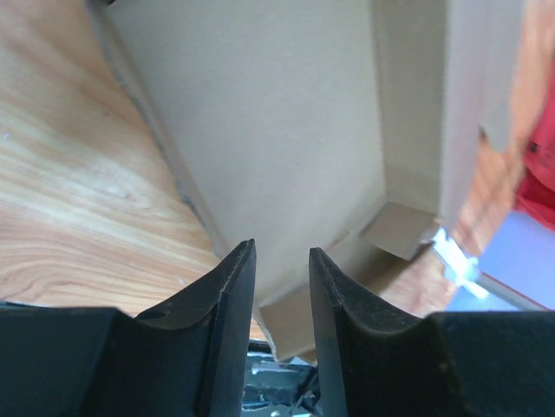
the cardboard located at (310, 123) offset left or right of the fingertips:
19 millimeters right
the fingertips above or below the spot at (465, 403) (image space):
above
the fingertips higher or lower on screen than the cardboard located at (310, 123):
lower
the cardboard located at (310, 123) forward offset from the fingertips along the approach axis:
139 millimeters
